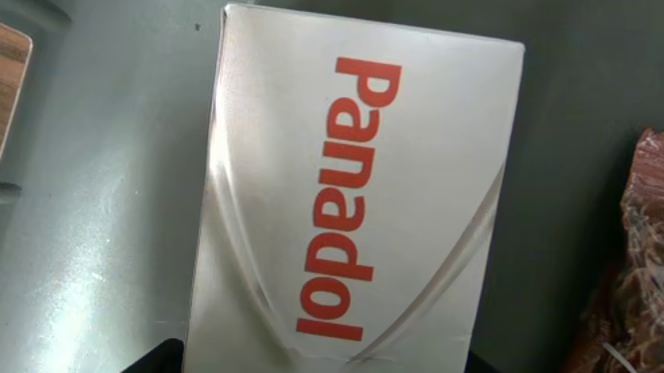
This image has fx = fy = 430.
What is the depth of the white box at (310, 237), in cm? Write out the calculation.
Actual size ≈ 4.7 cm
Opposite edges: (202, 224), (485, 259)
Size in pixels = √((485 - 202)² + (259 - 224)²) = 285 px
Depth = focal length · actual size / size in pixels = 430 · 4.7 / 285 = 7.1 cm
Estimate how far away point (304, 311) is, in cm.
7.2
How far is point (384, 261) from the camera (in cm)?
7.1
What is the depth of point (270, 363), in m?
0.073
